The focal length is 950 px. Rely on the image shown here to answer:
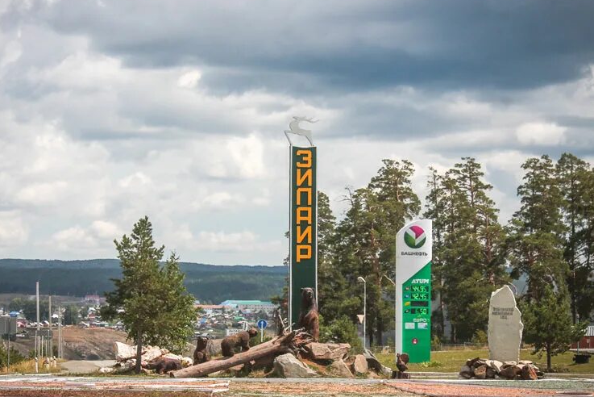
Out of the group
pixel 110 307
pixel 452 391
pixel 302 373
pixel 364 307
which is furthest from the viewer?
pixel 364 307

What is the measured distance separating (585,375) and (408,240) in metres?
12.6

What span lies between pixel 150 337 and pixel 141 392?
15.1 meters

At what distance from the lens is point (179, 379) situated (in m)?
38.7

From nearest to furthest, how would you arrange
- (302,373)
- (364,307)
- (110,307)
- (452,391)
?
(452,391)
(302,373)
(110,307)
(364,307)

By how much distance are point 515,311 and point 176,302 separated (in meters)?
15.9

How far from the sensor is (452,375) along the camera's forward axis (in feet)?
146

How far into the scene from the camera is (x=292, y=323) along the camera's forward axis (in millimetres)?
49361

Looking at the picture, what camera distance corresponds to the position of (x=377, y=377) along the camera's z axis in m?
41.2

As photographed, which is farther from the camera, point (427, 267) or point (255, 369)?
point (427, 267)

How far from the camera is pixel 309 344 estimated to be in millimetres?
41701

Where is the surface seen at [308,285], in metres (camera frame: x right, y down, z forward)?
(0.61, 4.72, 51.51)

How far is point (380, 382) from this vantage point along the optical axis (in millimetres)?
36174

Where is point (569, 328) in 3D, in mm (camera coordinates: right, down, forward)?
(14090, 6743, 49546)

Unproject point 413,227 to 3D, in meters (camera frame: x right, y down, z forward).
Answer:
(6.51, 1.66, 53.46)

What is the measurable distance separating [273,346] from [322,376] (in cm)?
259

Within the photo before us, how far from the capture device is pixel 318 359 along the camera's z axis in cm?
4087

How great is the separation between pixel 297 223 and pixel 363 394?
21.6 metres

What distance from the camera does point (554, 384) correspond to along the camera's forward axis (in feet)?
123

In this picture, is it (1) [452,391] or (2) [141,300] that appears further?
(2) [141,300]

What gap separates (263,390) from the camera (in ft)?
105

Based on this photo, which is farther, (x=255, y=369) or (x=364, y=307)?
(x=364, y=307)

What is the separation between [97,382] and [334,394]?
10415 mm
